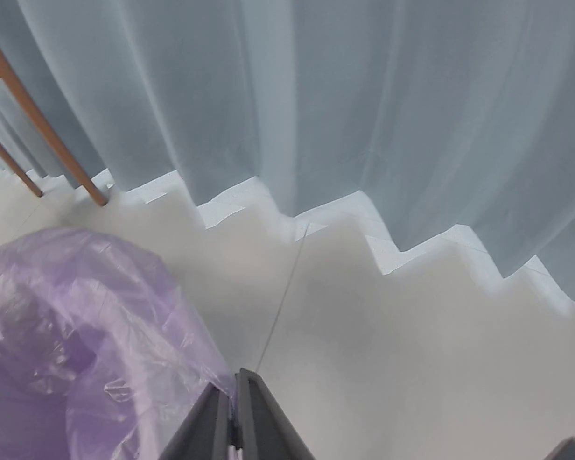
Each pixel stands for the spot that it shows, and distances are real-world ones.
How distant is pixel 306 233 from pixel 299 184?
0.110 meters

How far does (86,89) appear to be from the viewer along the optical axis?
11.72 inches

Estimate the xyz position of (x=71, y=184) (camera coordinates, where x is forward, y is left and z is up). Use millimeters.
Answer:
(477, 556, 137)

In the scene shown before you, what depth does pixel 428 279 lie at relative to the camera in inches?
14.92

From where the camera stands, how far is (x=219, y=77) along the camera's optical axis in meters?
0.302

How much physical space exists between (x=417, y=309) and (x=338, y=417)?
197mm

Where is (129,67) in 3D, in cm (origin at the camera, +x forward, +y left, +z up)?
(32.1, 25.6, 29.1)

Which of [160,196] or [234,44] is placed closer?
[234,44]

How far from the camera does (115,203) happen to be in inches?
19.25

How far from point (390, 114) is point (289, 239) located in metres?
0.248

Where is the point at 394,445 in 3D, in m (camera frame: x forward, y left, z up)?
(0.233, -0.153, -0.264)

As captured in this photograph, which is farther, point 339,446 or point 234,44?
point 234,44

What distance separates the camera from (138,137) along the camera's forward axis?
1.353 ft

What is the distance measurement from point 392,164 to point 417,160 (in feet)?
0.176

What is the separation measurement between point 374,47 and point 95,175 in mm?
669

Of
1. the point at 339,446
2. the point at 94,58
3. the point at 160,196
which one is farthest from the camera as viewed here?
the point at 160,196

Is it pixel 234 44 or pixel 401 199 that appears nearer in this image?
pixel 234 44

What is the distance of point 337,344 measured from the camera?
31.8 centimetres

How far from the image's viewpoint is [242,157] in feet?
1.372

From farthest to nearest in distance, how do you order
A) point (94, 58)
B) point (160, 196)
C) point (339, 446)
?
point (160, 196), point (94, 58), point (339, 446)

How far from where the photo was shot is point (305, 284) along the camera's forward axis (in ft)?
1.223

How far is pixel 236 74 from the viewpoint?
12.30 inches

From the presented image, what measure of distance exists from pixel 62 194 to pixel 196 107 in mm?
579
